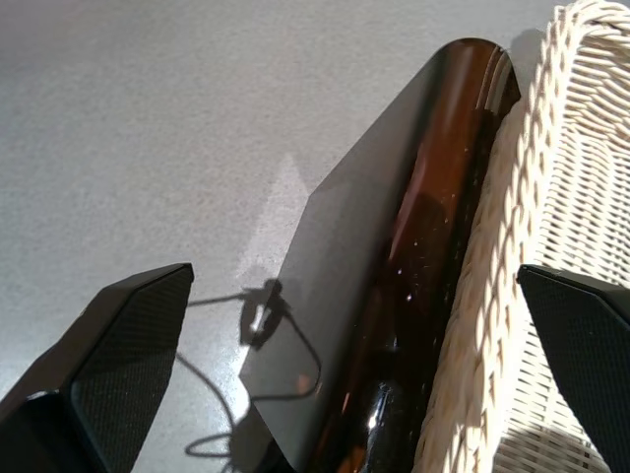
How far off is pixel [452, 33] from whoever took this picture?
roughly 68.7 cm
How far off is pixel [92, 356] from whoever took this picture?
roughly 6.6 cm
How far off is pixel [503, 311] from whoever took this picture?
roughly 15.0 cm
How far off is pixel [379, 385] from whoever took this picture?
roughly 18.6 cm
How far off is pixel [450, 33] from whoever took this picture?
roughly 68.7 cm
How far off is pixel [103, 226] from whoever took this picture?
roughly 55.8 cm
